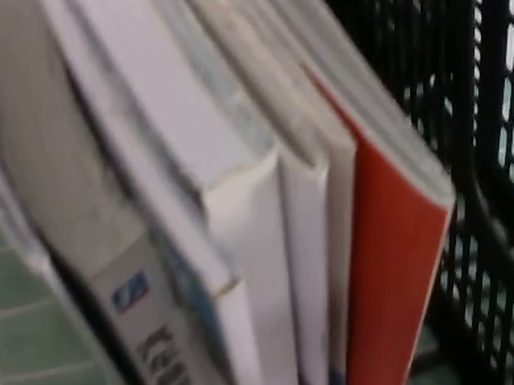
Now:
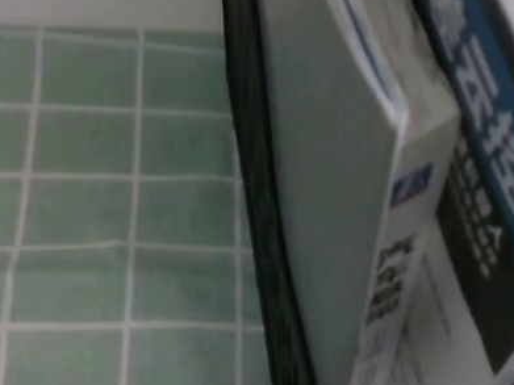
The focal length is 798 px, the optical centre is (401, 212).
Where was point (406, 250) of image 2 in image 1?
[166, 338]
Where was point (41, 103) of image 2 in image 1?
out of view
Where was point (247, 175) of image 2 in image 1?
hidden
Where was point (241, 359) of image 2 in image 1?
out of view
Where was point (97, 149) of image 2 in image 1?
out of view
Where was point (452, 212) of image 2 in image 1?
[178, 302]
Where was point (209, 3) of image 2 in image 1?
hidden
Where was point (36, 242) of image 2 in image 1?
out of view
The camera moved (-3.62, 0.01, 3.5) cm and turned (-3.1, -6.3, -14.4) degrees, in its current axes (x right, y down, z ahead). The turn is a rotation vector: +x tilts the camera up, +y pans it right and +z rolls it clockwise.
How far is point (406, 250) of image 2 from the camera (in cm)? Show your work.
Match in image 1: (166, 338)
Lens distortion: small
Corrected for the turn = (166, 338) rotated by (3.1, 6.3, 14.4) degrees = (241, 242)
Disparity in x = 241 − 406 = -165 px
Pixels from centre = 241 − 401 = -160 px
Depth = (focal length × move right − pixels from centre × move ahead) ÷ disparity = (798 × (-3.62) − (-160) × 3.5) ÷ (-165) = (-2888.76 − (-560)) ÷ (-165) = -2328.76 ÷ (-165) = 14.1 cm
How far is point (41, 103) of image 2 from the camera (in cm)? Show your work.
Match in image 1: out of view, so can't triangulate
Depth by eye ≈ 41.4 cm
